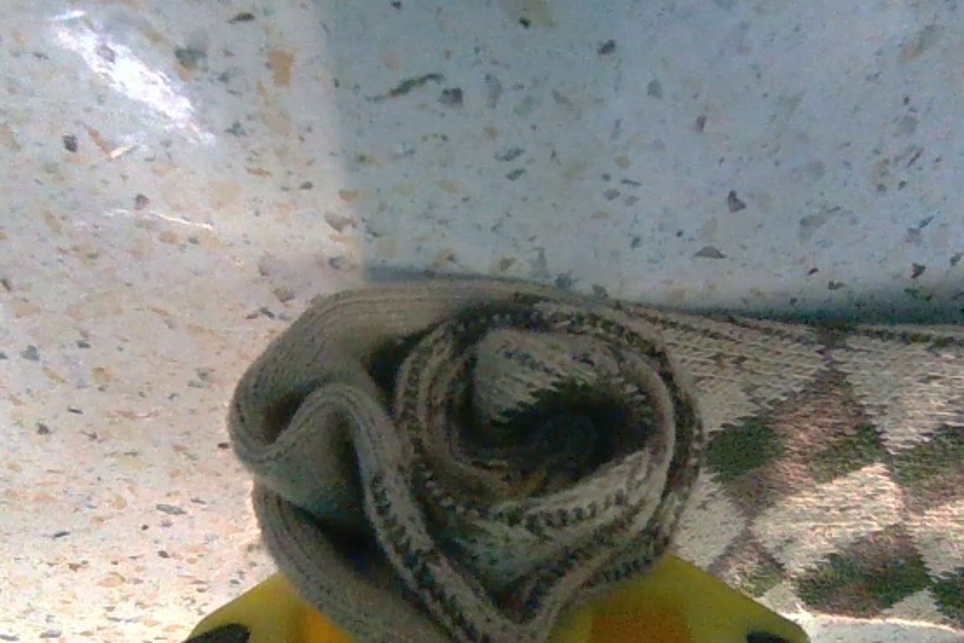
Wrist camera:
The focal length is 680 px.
distance from camera to the tight spiral roll located at (501, 446) (mm) = 81
pre-approach fingertip alignment for the tight spiral roll located at (501, 446) (mm; count left and up as positive) = (-1, 21)
